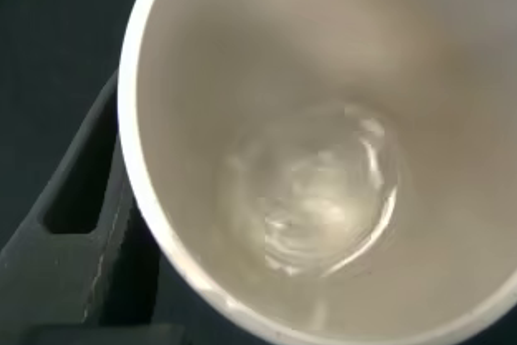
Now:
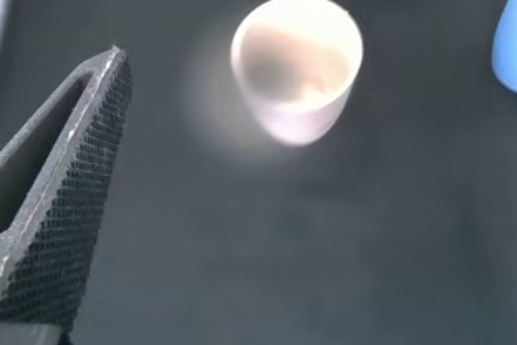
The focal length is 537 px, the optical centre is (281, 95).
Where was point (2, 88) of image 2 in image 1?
out of view
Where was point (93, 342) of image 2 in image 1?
out of view
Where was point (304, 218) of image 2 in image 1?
out of view
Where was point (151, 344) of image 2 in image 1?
out of view
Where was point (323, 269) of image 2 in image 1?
out of view
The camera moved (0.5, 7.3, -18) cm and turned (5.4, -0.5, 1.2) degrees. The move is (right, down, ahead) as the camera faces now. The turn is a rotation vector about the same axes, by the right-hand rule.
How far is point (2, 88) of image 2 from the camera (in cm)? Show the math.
Same point in image 1: out of view, so can't triangulate
Depth ≈ 44.5 cm
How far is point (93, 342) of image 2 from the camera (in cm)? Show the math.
Same point in image 1: out of view, so can't triangulate
Depth ≈ 35.6 cm
